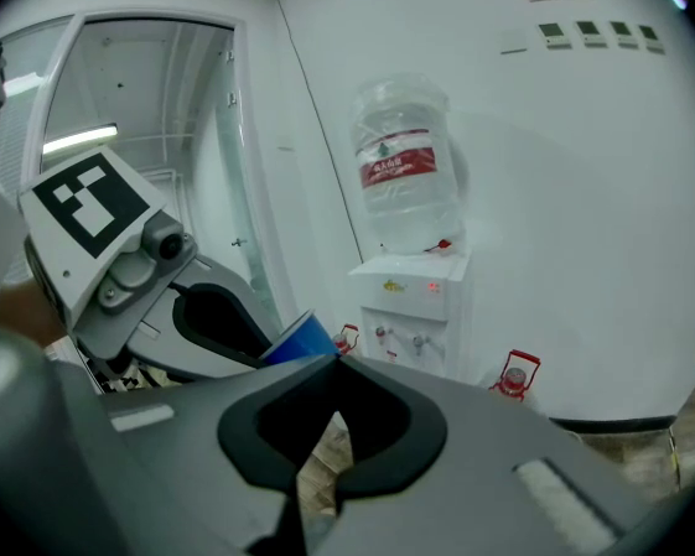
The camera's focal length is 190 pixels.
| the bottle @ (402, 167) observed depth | 358 mm |
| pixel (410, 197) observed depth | 382 mm |
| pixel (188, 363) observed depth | 81 mm |
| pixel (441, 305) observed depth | 379 mm |
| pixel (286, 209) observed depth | 846 mm |
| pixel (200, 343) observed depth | 91 mm |
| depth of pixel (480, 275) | 534 mm |
